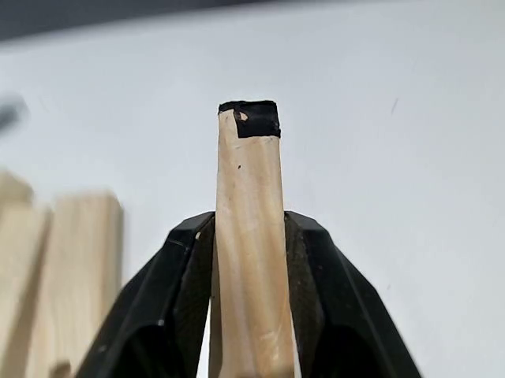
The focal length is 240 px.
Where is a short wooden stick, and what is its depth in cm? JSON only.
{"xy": [248, 173], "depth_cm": 9.9}
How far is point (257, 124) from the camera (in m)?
0.107
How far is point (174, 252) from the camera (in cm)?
6.8
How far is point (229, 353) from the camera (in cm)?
8.0
